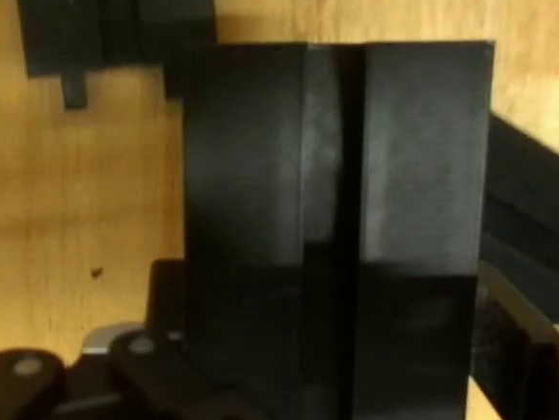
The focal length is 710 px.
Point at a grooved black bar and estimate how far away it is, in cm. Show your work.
Position in the image: (243, 95)
Edge pixels: (185, 237), (301, 237)
Apparent size = 301 - 185 = 116 px
Real size ~ 2.4 cm
Depth = focal length * real size / apparent size = 710 * 2.4 / 116 = 14.7 cm
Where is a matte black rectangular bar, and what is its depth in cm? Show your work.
Position in the image: (427, 78)
Edge pixels: (361, 244), (478, 249)
Apparent size = sqrt((478 - 361)**2 + (249 - 244)**2) = 117 px
Real size ~ 2.6 cm
Depth = focal length * real size / apparent size = 710 * 2.6 / 117 = 15.8 cm
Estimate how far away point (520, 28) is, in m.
0.265
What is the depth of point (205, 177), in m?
0.147
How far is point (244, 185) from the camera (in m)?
0.147
